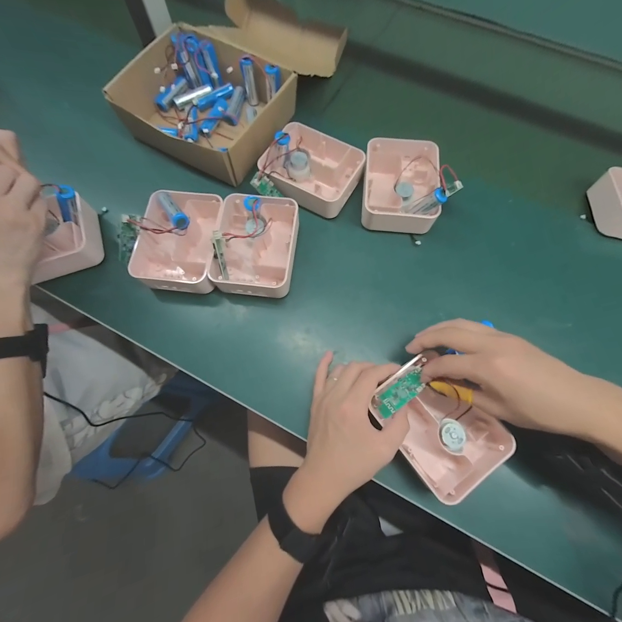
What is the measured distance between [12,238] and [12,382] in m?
0.148

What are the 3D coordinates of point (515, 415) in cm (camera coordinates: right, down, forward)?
(17.4, 8.9, 26.1)

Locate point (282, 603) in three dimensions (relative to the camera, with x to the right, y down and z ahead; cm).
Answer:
(-2.7, 27.9, 29.3)

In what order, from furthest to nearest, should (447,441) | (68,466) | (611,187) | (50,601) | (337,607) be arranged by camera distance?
(50,601)
(68,466)
(611,187)
(337,607)
(447,441)

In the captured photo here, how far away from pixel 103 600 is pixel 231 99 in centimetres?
124.3

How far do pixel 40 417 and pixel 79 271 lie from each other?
18.1 centimetres

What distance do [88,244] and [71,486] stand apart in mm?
833

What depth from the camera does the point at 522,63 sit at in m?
0.702

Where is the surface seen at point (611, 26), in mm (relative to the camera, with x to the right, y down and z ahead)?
(793, -751, 810)

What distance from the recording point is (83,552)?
84.6 cm

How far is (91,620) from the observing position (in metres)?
0.802

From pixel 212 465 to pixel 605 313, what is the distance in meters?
0.922

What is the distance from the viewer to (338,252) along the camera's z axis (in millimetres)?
435

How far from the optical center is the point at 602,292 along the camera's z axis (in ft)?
1.401

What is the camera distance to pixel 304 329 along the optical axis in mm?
433

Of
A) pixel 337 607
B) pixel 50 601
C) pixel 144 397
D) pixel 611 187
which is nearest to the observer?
pixel 337 607

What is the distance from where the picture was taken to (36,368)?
13.62 inches

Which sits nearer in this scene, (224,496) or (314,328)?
(314,328)

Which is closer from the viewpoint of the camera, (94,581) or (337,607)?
(337,607)

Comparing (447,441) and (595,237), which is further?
(595,237)

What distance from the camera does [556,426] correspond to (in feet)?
0.813

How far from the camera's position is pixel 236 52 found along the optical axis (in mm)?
471

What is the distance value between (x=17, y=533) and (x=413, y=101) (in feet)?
4.419
